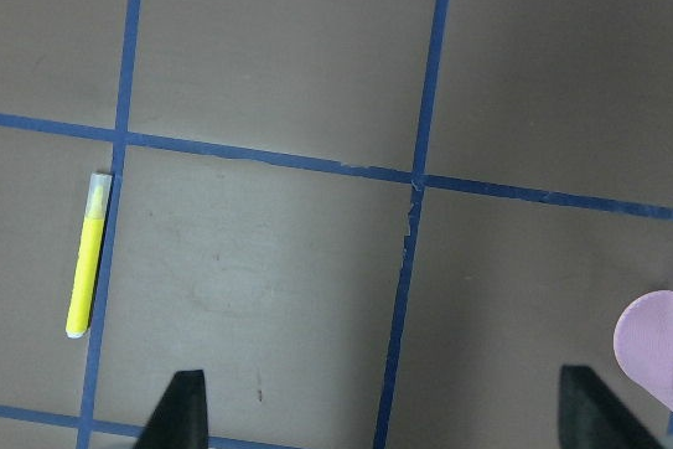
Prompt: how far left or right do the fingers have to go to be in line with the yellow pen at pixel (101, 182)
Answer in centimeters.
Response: left by 19.0

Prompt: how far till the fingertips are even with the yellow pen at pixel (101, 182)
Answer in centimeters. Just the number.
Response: 28.0

